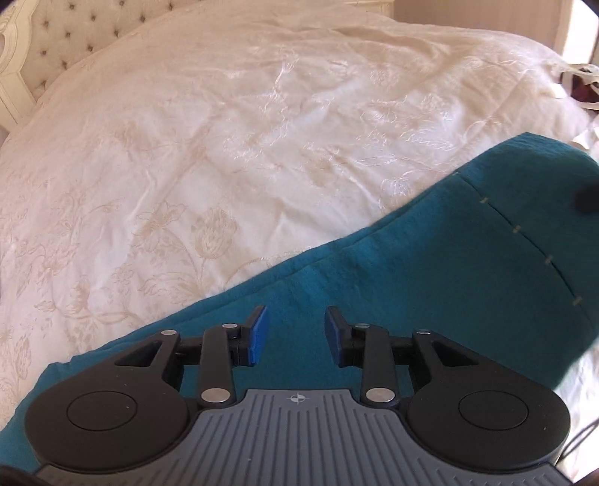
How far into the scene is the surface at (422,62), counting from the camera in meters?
0.383 metres

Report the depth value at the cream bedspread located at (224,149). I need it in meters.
0.337 metres

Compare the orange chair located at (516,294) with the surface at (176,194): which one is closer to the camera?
This image doesn't seem to have an orange chair in it.

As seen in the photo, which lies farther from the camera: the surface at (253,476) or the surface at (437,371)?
The surface at (437,371)

